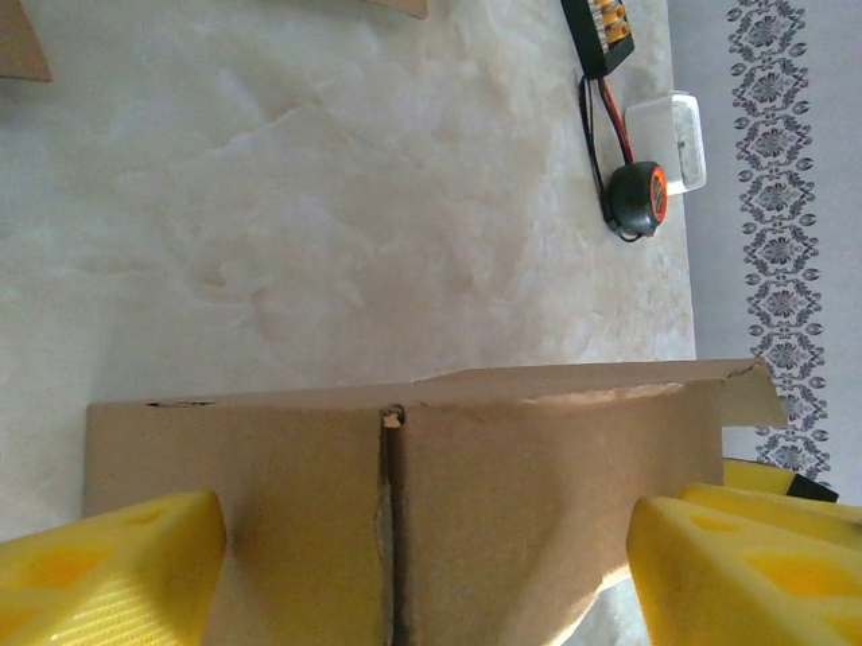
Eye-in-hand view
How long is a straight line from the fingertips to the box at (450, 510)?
0.6in.
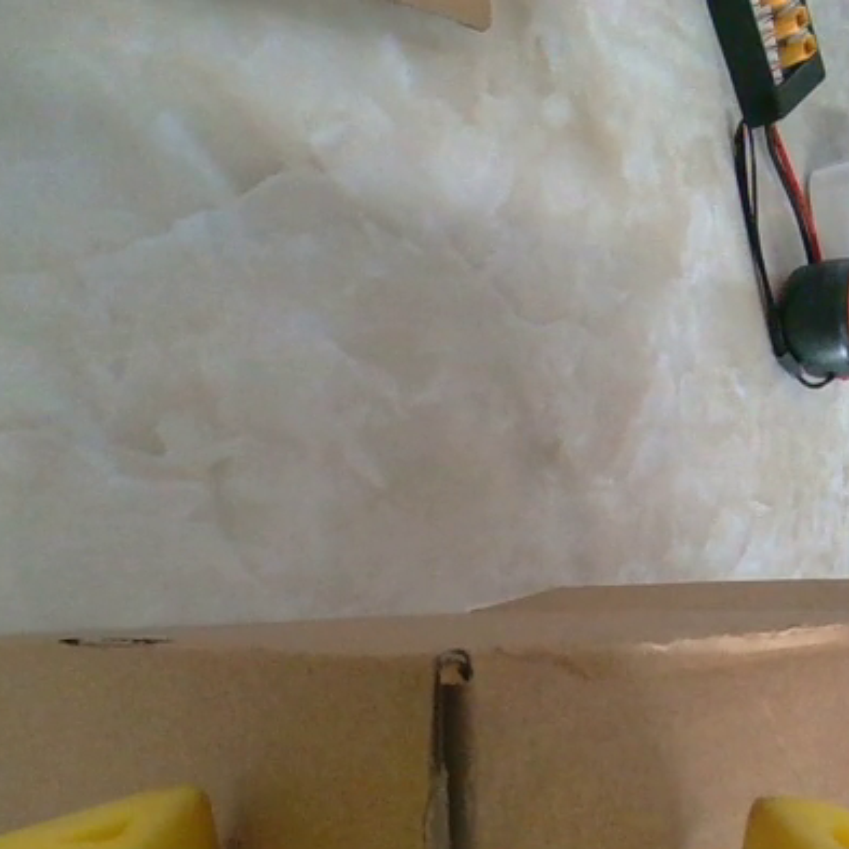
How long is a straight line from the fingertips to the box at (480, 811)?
0.7in.
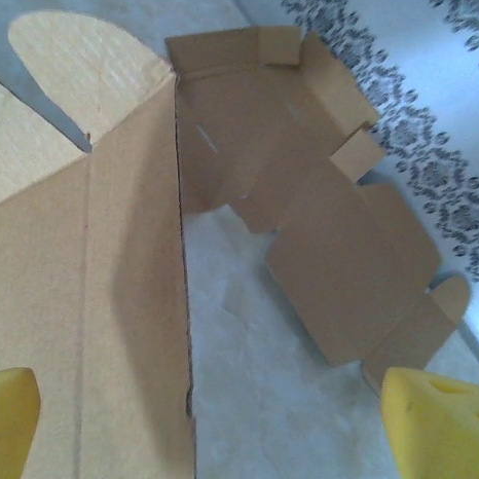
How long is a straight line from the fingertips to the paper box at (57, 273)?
3.0in.
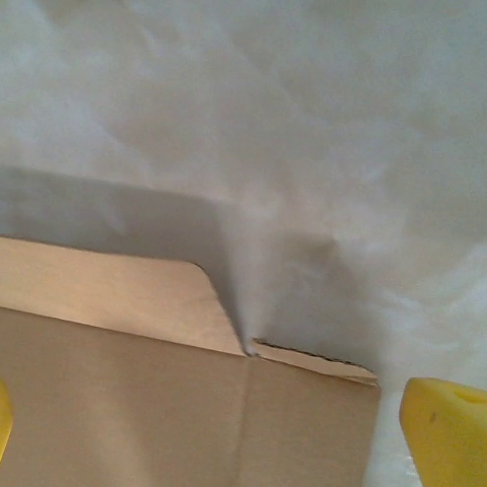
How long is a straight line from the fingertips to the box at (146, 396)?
3.7in.
